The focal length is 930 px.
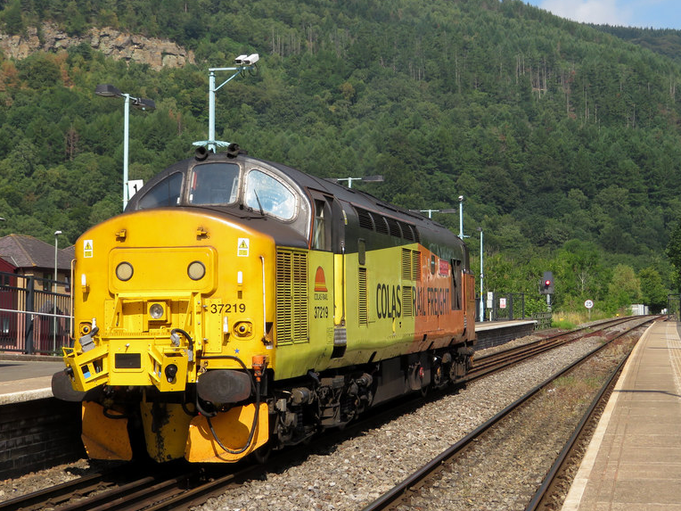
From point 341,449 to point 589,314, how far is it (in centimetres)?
6020

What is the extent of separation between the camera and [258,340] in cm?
955

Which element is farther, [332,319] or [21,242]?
[21,242]

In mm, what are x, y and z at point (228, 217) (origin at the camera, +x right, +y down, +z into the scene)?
(-1210, -414, 10001)

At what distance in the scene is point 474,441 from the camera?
43.8 feet

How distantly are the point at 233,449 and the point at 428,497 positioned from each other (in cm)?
213

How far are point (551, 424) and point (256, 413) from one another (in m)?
7.31

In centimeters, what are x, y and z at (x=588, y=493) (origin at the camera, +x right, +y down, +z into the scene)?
(246, 236, 932)

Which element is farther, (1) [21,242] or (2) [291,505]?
(1) [21,242]

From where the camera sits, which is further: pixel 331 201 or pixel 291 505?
pixel 331 201

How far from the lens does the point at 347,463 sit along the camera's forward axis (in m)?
11.6

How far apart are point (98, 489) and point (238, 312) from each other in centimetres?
248

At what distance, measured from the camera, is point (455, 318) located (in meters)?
19.3

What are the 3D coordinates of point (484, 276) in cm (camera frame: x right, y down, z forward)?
(1093, 162, 7097)

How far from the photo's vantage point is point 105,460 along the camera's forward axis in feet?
37.4

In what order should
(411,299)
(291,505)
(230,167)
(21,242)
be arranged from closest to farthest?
(291,505) → (230,167) → (411,299) → (21,242)

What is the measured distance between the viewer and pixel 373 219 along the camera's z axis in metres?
13.4

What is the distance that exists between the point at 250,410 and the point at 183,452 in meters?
1.12

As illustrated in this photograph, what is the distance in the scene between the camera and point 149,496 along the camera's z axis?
9.61m

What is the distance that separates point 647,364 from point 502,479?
15927 millimetres

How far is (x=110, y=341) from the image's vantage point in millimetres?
9613

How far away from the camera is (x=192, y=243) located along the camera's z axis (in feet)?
31.9

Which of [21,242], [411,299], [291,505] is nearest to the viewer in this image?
[291,505]
